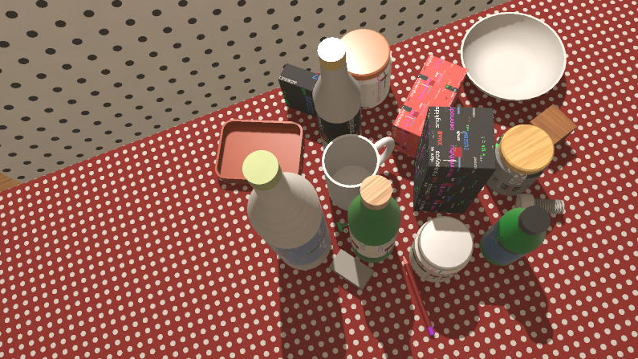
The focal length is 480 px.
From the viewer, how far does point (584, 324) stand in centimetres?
60.8

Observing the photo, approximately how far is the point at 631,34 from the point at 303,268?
0.618m

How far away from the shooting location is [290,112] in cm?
74.7

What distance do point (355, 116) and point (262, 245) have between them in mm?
227

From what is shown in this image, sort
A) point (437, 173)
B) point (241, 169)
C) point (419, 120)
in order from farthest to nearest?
point (241, 169) > point (419, 120) > point (437, 173)

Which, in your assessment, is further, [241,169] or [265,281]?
[241,169]

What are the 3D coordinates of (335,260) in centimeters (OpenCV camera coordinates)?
(2.1, 10.8, 64.1)

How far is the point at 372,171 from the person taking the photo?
2.223ft

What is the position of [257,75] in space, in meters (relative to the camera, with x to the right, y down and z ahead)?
(-0.169, -0.284, 1.316)

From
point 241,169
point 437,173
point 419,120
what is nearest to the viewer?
point 437,173

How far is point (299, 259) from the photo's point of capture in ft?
1.929

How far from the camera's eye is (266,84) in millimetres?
1371

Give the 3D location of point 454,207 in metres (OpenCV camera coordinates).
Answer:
(0.183, 0.038, 0.646)

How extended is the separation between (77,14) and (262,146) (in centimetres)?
50.5

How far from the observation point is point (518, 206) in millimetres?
658

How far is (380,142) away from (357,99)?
68 mm

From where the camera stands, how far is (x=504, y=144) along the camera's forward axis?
0.594 m

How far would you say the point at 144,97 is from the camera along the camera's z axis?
4.021 feet

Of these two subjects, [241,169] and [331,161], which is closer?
[331,161]

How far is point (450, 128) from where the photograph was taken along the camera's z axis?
52.3 centimetres

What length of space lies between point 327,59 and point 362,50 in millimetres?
172

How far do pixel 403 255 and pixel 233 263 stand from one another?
0.778 feet
